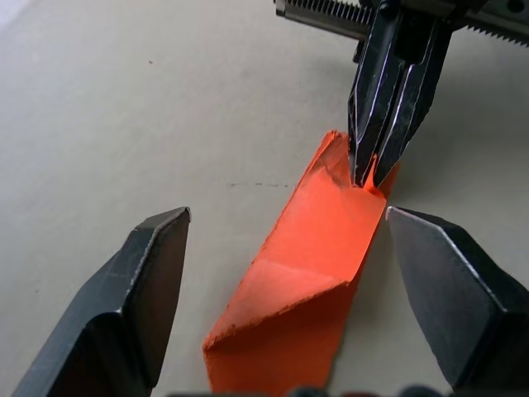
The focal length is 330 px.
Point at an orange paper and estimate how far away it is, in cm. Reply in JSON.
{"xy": [273, 343], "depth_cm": 10.0}
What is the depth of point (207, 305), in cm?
11.0
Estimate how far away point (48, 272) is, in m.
0.113
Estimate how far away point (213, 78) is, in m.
0.174
